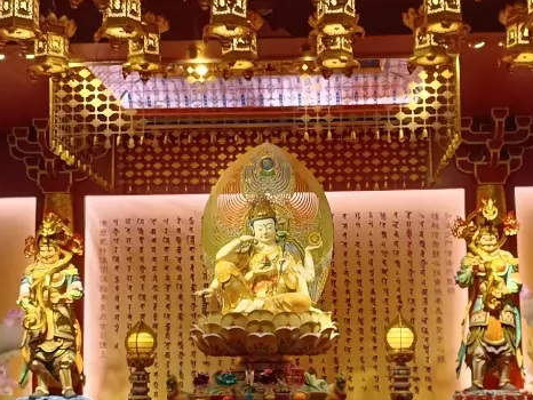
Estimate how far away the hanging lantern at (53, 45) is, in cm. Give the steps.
Edge pixels: (59, 16), (47, 76)
True size ≈ 28.7 cm
Size in the image = √((59 − 47)² + (76 − 16)²) = 61 px
Focal length ≈ 880 px
Depth = focal length × true size ÷ size in the image = 880 × 28.7 ÷ 61 = 414.0 cm
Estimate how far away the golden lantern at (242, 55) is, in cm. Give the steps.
Edge pixels: (249, 33), (248, 79)
True size ≈ 20.4 cm
Size in the image = √((249 − 248)² + (79 − 33)²) = 46 px
Depth = focal length × true size ÷ size in the image = 880 × 20.4 ÷ 46 = 390.3 cm
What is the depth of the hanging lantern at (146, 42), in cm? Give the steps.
Edge pixels: (154, 14), (141, 79)
True size ≈ 30.8 cm
Size in the image = √((154 − 141)² + (79 − 14)²) = 66 px
Depth = focal length × true size ÷ size in the image = 880 × 30.8 ÷ 66 = 410.7 cm
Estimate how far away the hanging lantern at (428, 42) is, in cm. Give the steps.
Edge pixels: (412, 8), (412, 70)
True size ≈ 28.5 cm
Size in the image = 70 − 8 = 62 px
Depth = focal length × true size ÷ size in the image = 880 × 28.5 ÷ 62 = 404.5 cm
